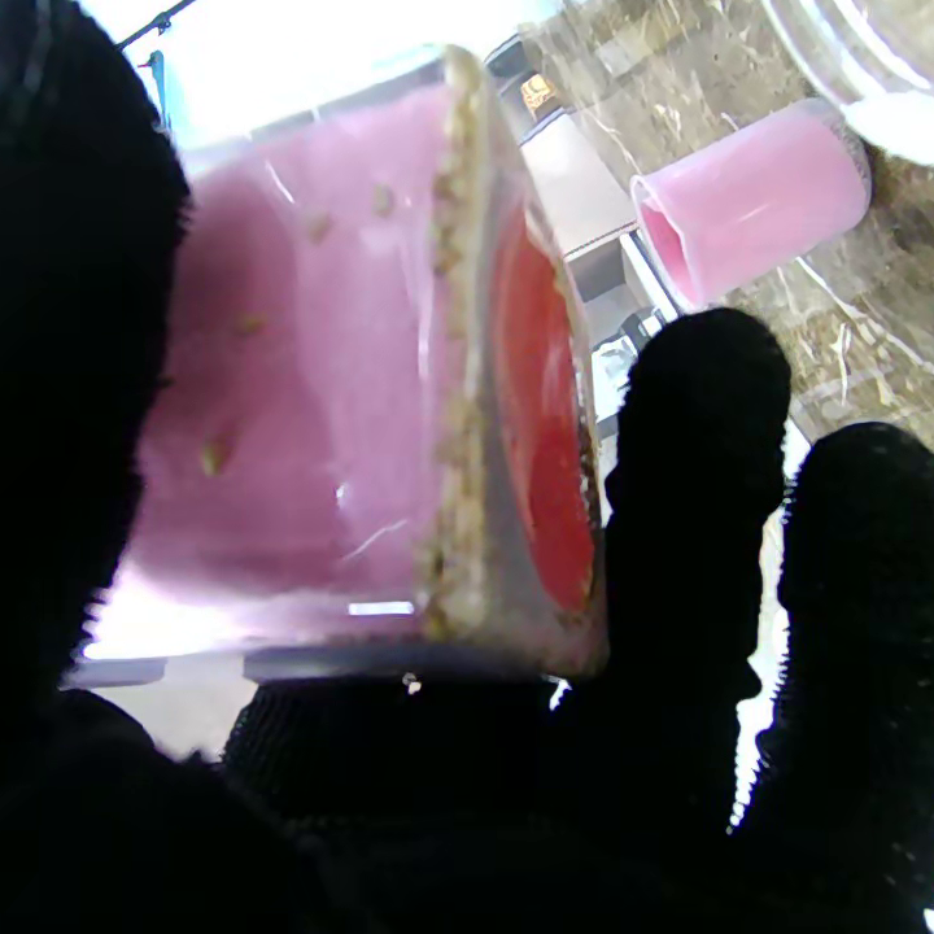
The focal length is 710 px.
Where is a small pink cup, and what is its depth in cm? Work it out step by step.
Location: (750, 200)
Endpoints: (729, 135), (788, 262)
Span in the image = √((788 - 729)² + (262 - 135)²) = 140 px
Actual span ≈ 5.9 cm
Depth = focal length × actual span / span in the image = 710 × 5.9 / 140 = 29.9 cm
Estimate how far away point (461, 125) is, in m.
0.071
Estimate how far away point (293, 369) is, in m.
0.074
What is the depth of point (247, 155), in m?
0.079
